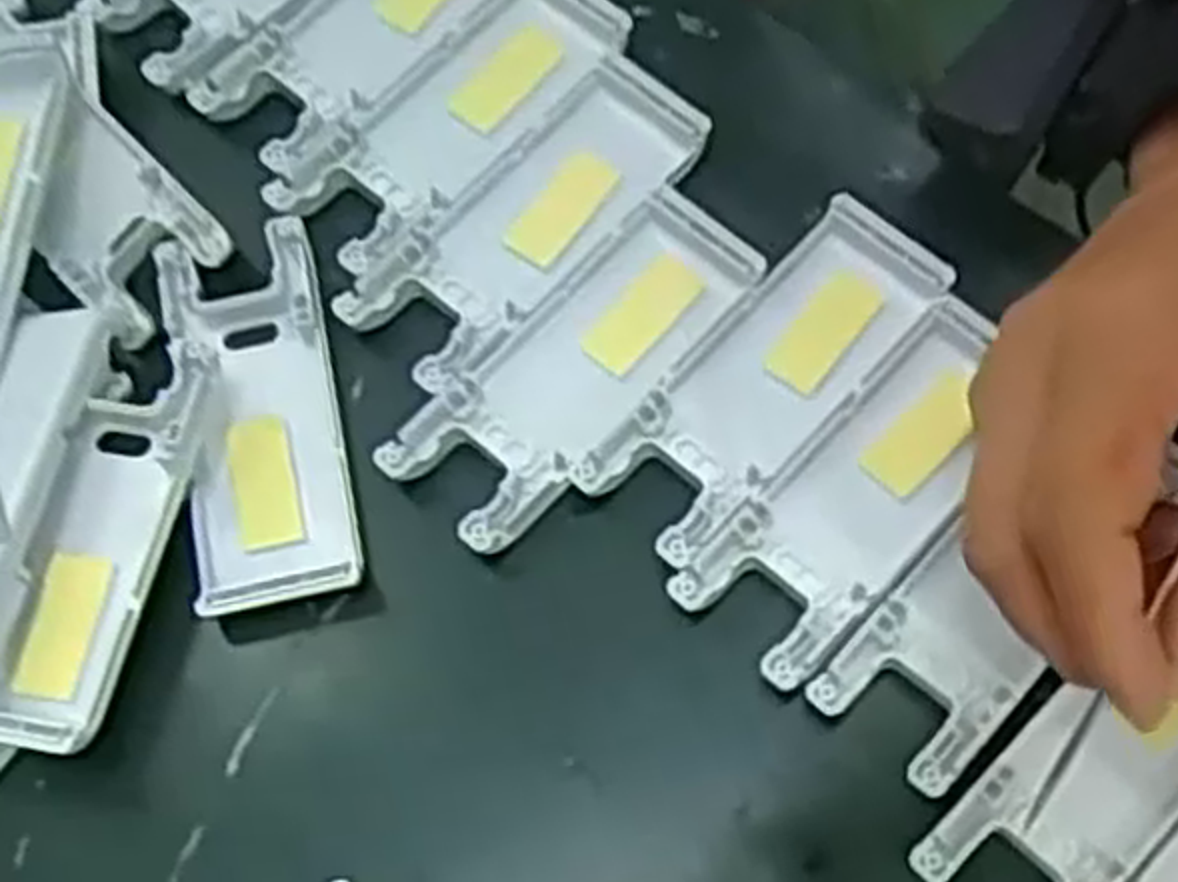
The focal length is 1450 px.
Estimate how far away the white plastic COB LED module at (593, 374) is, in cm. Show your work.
Opposite edges: (458, 538), (750, 246)
True span ≈ 10.5 cm
Apparent span = √((750 − 458)² + (538 − 246)²) = 413 px
Distance from the camera = focal length × true span / apparent span = 1450 × 10.5 / 413 = 36.9 cm
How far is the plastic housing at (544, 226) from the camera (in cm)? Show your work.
Opposite edges: (360, 330), (656, 80)
True span ≈ 10.2 cm
Apparent span = √((656 − 360)² + (330 − 80)²) = 387 px
Distance from the camera = focal length × true span / apparent span = 1450 × 10.2 / 387 = 38.2 cm
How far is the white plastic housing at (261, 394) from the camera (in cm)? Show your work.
Opposite edges: (271, 219), (332, 593)
True span ≈ 9.5 cm
Apparent span = √((332 − 271)² + (593 − 219)²) = 379 px
Distance from the camera = focal length × true span / apparent span = 1450 × 9.5 / 379 = 36.3 cm
